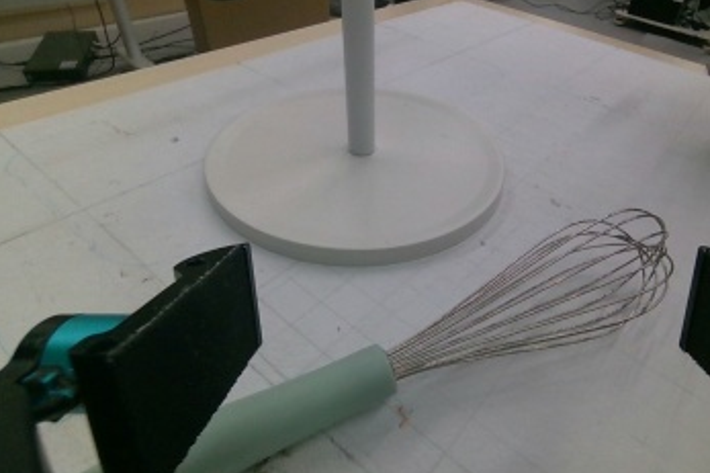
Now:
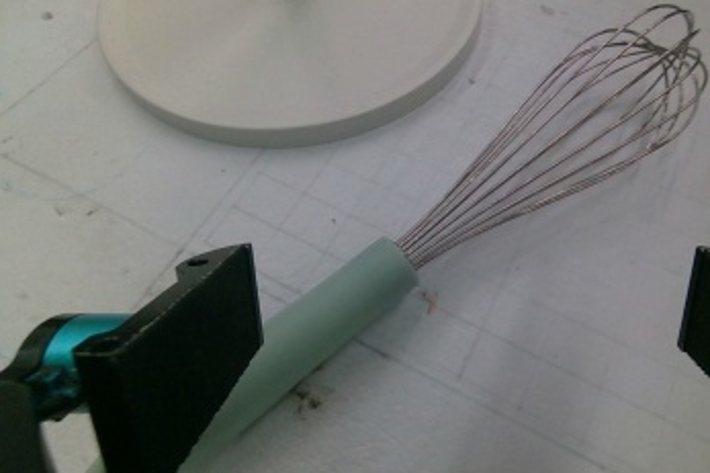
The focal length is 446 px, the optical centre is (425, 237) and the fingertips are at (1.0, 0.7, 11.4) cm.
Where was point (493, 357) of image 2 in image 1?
out of view
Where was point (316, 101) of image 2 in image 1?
[351, 232]
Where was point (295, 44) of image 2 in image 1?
[348, 189]
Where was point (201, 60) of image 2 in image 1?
[273, 187]
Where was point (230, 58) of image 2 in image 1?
[295, 190]
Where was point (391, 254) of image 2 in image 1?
[378, 360]
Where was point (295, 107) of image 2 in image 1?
[334, 233]
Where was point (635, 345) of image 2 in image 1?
out of view
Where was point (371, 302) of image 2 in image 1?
[349, 398]
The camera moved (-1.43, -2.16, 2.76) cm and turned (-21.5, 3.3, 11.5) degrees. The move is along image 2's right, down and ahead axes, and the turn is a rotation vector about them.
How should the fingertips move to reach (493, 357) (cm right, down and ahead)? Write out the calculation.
Match in image 1: out of view, so can't triangulate
Depth ≈ 16.6 cm
Right of the camera = (x − centre x) × depth ÷ focal length = (493 − 425) × 16.6 ÷ 446 = 2.5 cm
Down from the camera = (y − centre y) × depth ÷ focal length = (357 − 237) × 16.6 ÷ 446 = 4.5 cm
Offset = (right, down, depth) − fingertips = (2.5, 4.5, 16.6) − (1.0, 0.7, 11.4) = (1.5, 3.8, 5.2) cm
Would the fingertips close on that exact spot? no
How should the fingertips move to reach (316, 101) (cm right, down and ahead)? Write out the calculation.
Match in image 1: (351, 232)
Lens distortion: small
With the camera's turn undone = (351, 232) rotated by (21.5, -3.3, -11.5) degrees = (300, 75)
Disparity in y = 75 − 101 = -26 px
Pixels from centre = 75 − 237 = -162 px
Depth = (focal length × move down − pixels from centre × move ahead) ÷ disparity = (446 × (-2.16) − (-162) × 2.76) ÷ (-26) = (-963.36 − (-447.12)) ÷ (-26) = -516.24 ÷ (-26) = 19.9 cm
Right of the camera = (x − centre x) × depth ÷ focal length = (316 − 425) × 19.9 ÷ 446 = -4.9 cm
Down from the camera = (y − centre y) × depth ÷ focal length = (101 − 237) × 19.9 ÷ 446 = -6.1 cm
Offset = (right, down, depth) − fingertips = (-4.9, -6.1, 19.9) − (1.0, 0.7, 11.4) = (-5.9, -6.8, 8.5) cm
Would the fingertips close on that exact spot? no
